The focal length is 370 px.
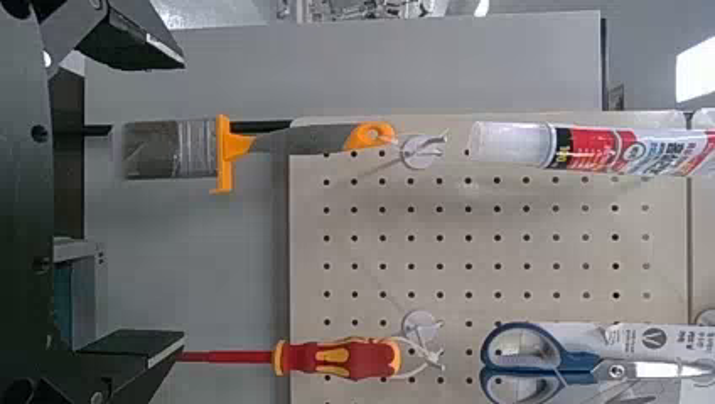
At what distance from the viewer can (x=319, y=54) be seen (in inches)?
16.08

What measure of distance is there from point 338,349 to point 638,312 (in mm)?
304

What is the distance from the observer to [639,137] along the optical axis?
268 mm

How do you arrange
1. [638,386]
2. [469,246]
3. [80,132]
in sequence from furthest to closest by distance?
[80,132] > [469,246] > [638,386]

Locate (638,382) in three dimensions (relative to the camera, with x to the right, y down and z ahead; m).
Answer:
(0.212, 0.135, 0.276)

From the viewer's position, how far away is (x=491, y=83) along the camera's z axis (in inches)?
15.59

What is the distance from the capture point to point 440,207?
0.38m

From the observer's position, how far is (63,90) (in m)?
0.41

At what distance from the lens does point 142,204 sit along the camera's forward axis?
1.393 feet

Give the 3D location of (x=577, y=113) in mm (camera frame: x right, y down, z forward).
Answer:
(221, -94, 368)

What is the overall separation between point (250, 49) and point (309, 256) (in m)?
0.24

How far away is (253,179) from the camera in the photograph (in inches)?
16.38

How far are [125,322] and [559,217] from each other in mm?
496

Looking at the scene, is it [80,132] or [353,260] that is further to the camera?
[80,132]

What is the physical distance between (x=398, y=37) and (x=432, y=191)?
176 millimetres

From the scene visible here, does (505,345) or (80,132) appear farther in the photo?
(80,132)

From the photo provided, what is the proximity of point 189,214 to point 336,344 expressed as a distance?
24.2 cm

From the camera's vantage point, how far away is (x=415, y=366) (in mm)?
374

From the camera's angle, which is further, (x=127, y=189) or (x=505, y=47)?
(x=127, y=189)

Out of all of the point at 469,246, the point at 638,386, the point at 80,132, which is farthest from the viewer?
the point at 80,132

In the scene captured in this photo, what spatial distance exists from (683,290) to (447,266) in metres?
0.23

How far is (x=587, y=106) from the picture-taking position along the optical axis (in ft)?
1.27

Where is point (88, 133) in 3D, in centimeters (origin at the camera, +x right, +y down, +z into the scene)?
(-31.4, -8.4, 42.0)
